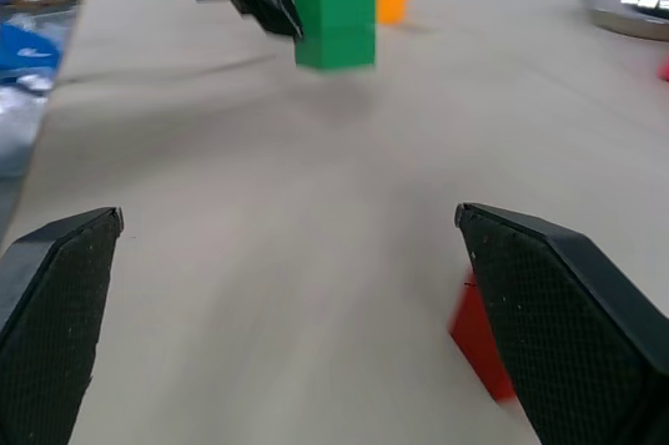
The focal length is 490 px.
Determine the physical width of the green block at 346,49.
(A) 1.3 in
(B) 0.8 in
B
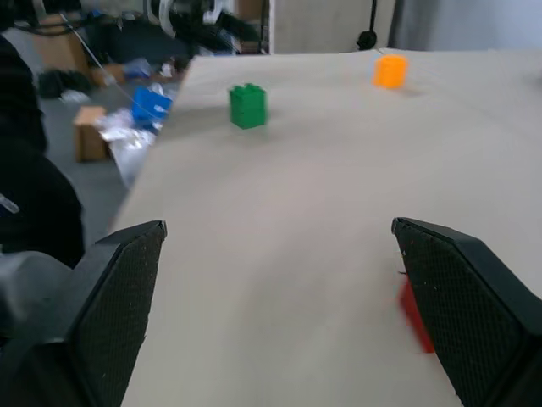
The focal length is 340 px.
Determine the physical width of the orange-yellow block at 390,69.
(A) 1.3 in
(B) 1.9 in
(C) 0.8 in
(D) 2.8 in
B
